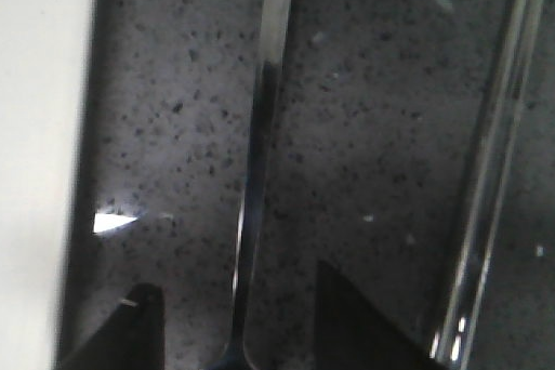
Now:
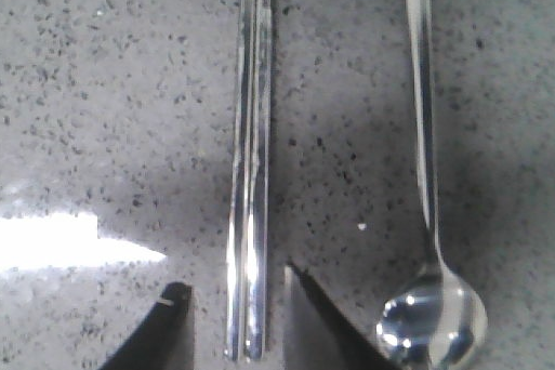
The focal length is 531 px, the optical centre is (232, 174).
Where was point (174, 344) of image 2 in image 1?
on the gripper
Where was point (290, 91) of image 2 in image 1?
[519, 191]
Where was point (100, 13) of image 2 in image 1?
[335, 75]
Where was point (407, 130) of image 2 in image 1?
out of view
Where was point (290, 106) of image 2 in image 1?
[516, 206]
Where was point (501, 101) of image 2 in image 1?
out of view
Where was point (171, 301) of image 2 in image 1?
on the gripper
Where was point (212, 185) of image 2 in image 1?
[416, 276]
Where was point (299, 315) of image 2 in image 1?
on the gripper
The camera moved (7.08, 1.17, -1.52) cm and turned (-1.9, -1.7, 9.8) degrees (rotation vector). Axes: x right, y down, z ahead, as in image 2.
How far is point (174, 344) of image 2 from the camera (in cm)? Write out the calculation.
Match in image 1: it moves with the camera, so can't triangulate
Depth by eye: about 8.7 cm
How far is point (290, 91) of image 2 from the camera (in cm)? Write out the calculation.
Match in image 1: (519, 191)
Lens distortion: small
Corrected for the turn = (519, 191) rotated by (1.9, 1.7, -9.8) degrees = (537, 122)
Shift in x = 537 - 290 = 247 px
Pixels from centre = 537 - 232 = 305 px
Depth = (focal length * move right - pixels from centre * move ahead) / shift = (531 * 7.08 - 305 * (-1.52)) / 247 = (3759.48 - (-463.6)) / 247 = 4223.08 / 247 = 17.1 cm
